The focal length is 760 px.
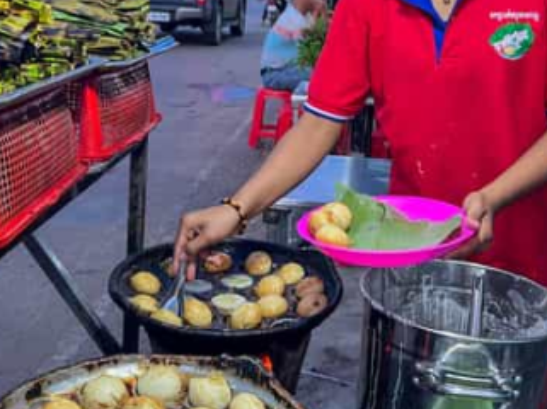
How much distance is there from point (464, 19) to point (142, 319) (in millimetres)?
1165

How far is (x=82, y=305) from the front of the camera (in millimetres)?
3387

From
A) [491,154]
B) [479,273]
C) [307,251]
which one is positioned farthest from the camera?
[307,251]

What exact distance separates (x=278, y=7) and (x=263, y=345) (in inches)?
851

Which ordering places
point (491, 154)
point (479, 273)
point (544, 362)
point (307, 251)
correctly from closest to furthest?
point (544, 362) → point (479, 273) → point (491, 154) → point (307, 251)

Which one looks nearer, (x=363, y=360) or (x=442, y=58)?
(x=363, y=360)

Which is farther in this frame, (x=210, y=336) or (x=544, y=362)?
(x=210, y=336)

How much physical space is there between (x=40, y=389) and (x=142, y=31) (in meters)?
2.04

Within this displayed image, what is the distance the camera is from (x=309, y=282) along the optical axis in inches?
102

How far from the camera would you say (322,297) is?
2450 mm

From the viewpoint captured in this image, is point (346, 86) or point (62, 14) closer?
point (346, 86)

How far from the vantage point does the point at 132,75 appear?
3.16m

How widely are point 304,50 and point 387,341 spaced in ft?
19.6

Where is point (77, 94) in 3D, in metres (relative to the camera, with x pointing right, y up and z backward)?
(-0.67, 0.38, -2.57)

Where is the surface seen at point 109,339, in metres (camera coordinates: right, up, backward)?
(-0.73, -0.60, -3.42)

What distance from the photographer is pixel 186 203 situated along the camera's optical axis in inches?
256

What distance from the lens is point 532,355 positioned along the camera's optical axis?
130 centimetres

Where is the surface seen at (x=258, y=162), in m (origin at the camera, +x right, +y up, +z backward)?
(-0.16, 0.43, -7.86)

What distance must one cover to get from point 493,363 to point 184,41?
58.6 feet

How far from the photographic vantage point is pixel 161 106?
1061 centimetres

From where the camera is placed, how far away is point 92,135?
104 inches

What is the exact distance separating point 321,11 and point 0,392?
573 cm

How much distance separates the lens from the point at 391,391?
1416mm
